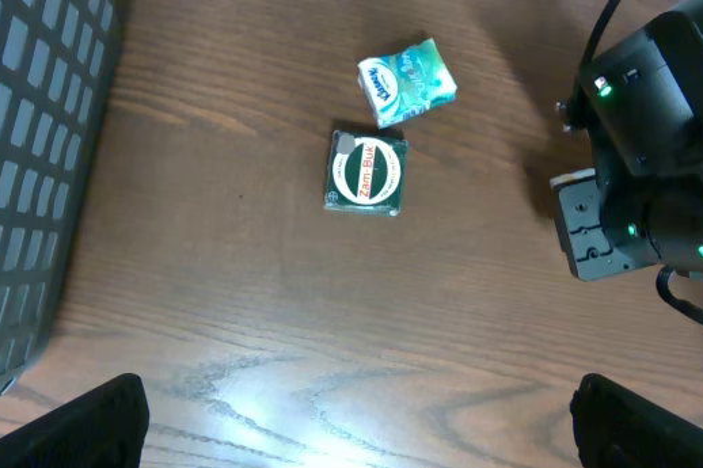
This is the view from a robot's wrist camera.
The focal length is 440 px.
Input: What is the fingertip distance to the mint wipes pack at (405, 80)? A rough figure will do.
Output: 31 centimetres
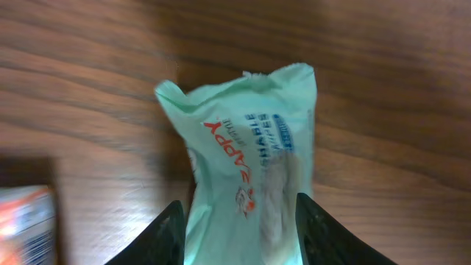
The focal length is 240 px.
Input: What is the fingertip distance to the mint wipes pack? A rough figure will do.
Output: 5 centimetres
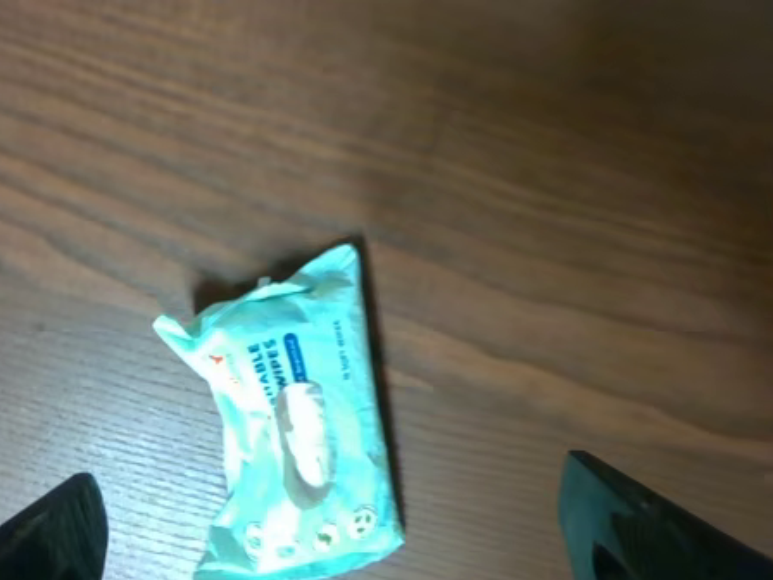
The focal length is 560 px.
Input: What is the fingertip distance to the mint wipes pack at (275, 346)? A rough figure will do.
Output: 10 centimetres
